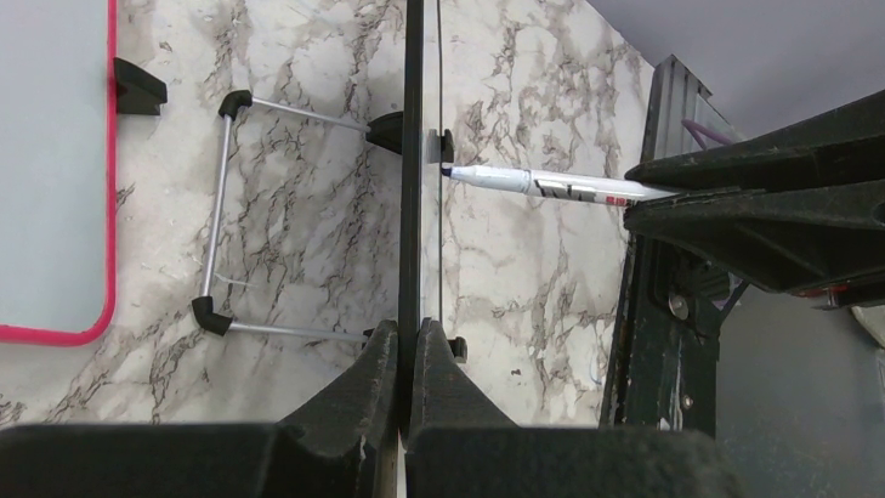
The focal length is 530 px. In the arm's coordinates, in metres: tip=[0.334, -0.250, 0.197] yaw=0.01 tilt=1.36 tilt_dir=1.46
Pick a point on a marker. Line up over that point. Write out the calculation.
Marker: pixel (559, 186)
Going straight down, the gripper lands at: (256, 425)
Error right in the picture ≈ 0.057 m
Error up in the picture ≈ 0.065 m
Picture right, in the arm's axes = (cos(yaw), sin(yaw)) = (cos(0.01), sin(0.01)) = (1.000, 0.010)
Picture up, in the arm's axes = (-sin(yaw), cos(yaw)) = (-0.010, 1.000)
Move = error right × picture right + error up × picture up = 0.057 × (1.000, 0.010) + 0.065 × (-0.010, 1.000) = (0.056, 0.066) m
Goal = tip + move = (0.334, -0.250) + (0.056, 0.066) = (0.390, -0.184) m
Length of the move = √(0.056² + 0.066²) = 0.087 m
Lined up before moving (within 0.02 m)? 0.087 ≥ 0.02, so no
